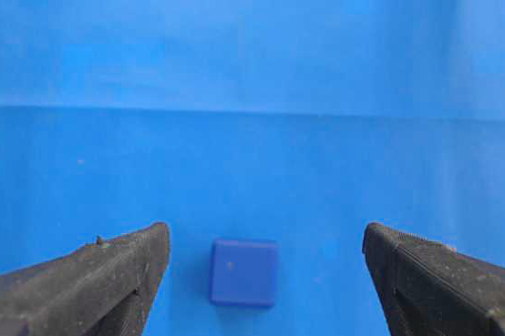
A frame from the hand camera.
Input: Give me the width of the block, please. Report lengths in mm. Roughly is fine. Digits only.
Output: 40
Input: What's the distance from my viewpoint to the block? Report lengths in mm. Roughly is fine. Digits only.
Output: 337
